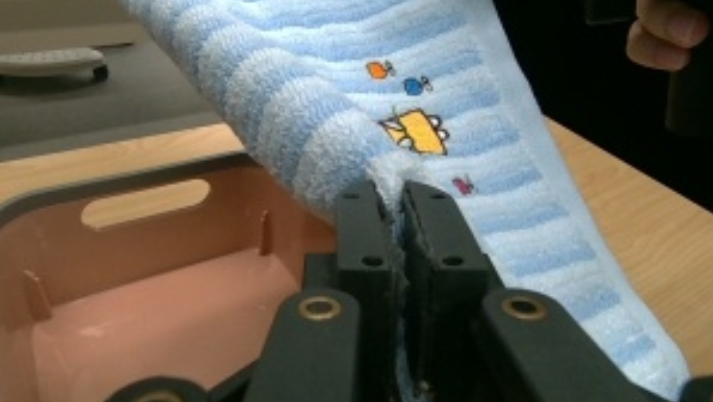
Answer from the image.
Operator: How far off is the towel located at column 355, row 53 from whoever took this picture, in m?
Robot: 0.211 metres
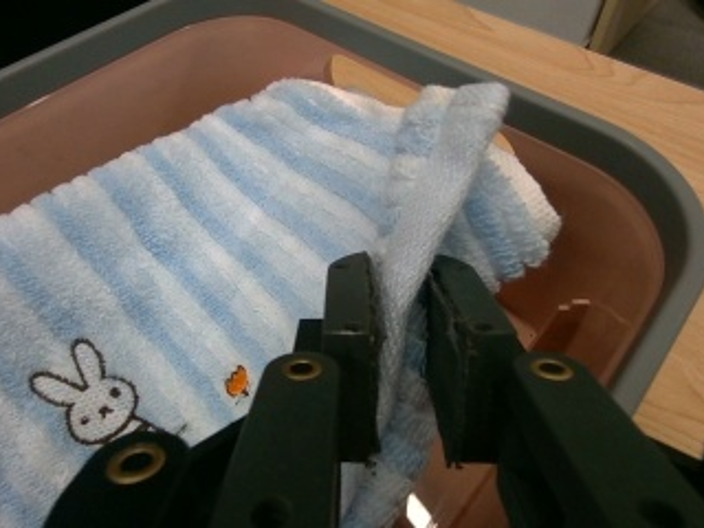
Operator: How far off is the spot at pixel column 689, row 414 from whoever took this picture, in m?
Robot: 0.165 metres
